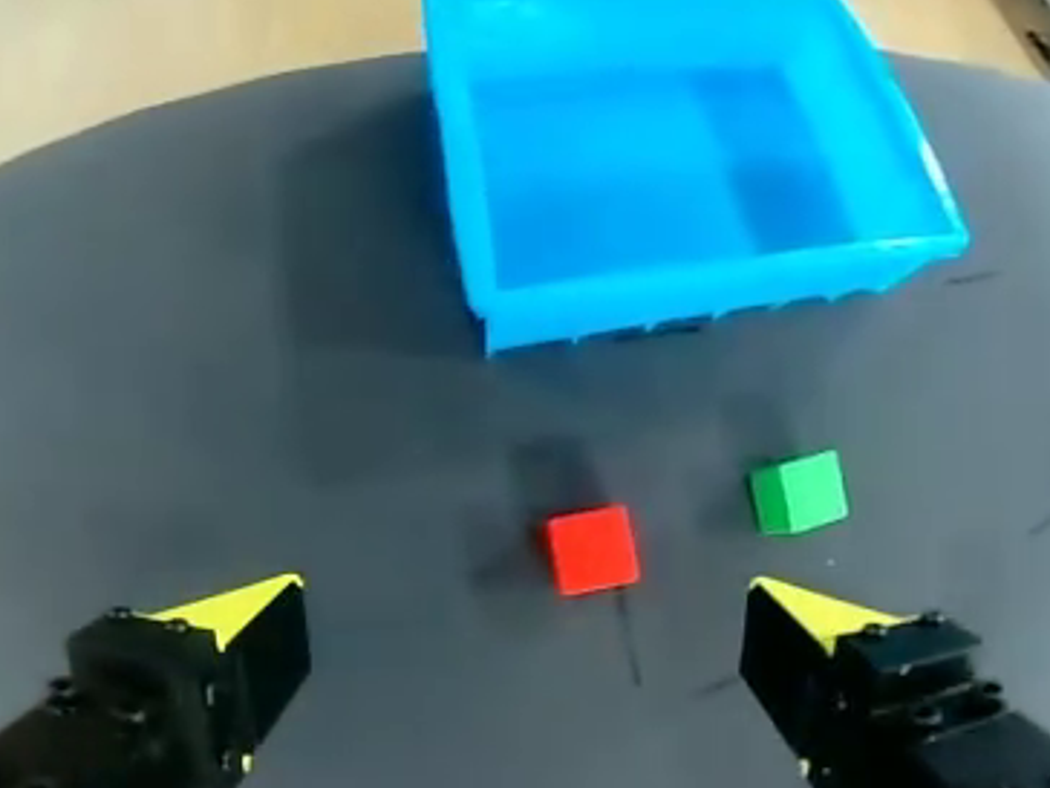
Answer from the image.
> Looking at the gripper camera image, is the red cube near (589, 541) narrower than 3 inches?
Yep
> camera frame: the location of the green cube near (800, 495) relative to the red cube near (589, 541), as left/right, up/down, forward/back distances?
Right 3.5 inches; up 0.5 inches; forward 0.3 inches
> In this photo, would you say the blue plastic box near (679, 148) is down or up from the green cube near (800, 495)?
Up
